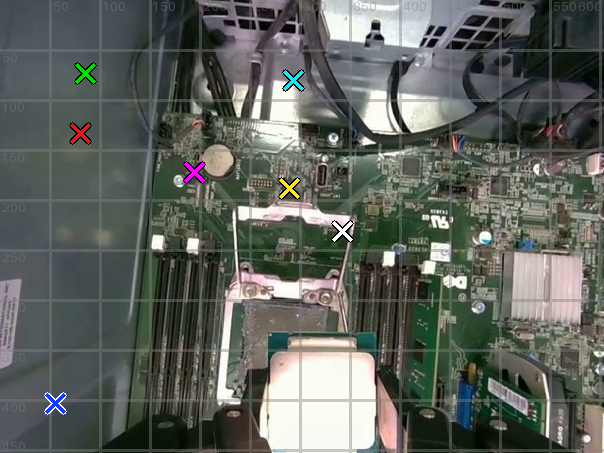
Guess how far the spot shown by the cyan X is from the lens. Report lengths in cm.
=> approx. 25.6 centimetres
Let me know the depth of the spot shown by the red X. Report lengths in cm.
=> approx. 15.6 centimetres
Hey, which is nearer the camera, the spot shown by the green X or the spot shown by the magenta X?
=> the spot shown by the green X
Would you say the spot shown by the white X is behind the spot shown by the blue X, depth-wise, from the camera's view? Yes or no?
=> yes
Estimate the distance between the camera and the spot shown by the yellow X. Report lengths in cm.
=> approx. 23.8 centimetres
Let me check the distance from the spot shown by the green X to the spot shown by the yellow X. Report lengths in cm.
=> approx. 12.3 centimetres
